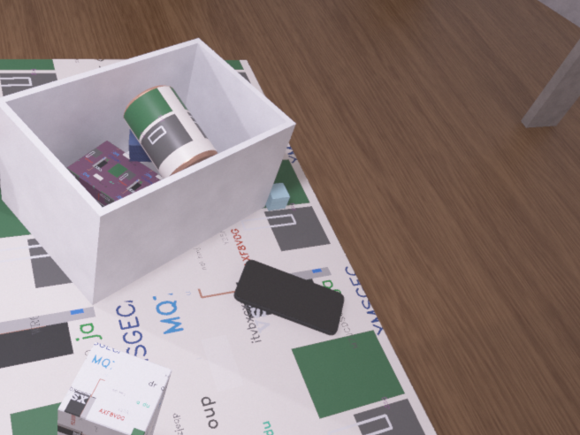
Who's farther from the camera here, the cube at (278, 197) or the surface at (117, 356)?
the cube at (278, 197)
Find the distance between the surface at (194, 214) and the camera. I need it in cm.
roughly 79.8 cm
Depth reading at the surface at (136, 130)? I need it in cm.
roughly 77.3 cm
what depth is the can at (167, 130) at
I need it in cm.
roughly 75.6 cm
How much distance separates the camera from the phone at (290, 297)? I need it in cm.
roughly 84.5 cm
